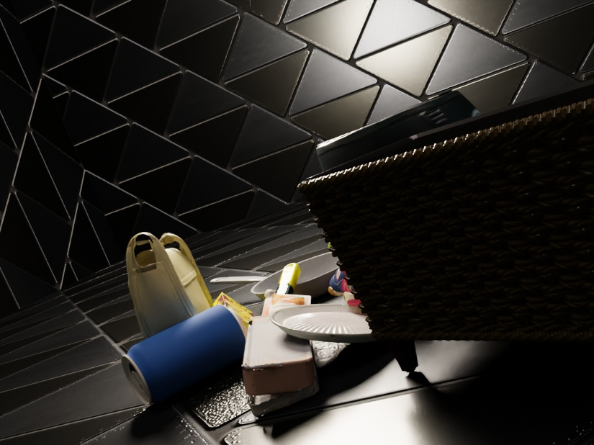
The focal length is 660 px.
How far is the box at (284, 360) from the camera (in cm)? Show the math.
Endpoints: (261, 315), (261, 416)
Physical span ≈ 11.5 cm
Span in the image = 416 - 315 = 101 px
Distance = focal length · physical span / span in the image = 660 · 11.5 / 101 = 75.1 cm
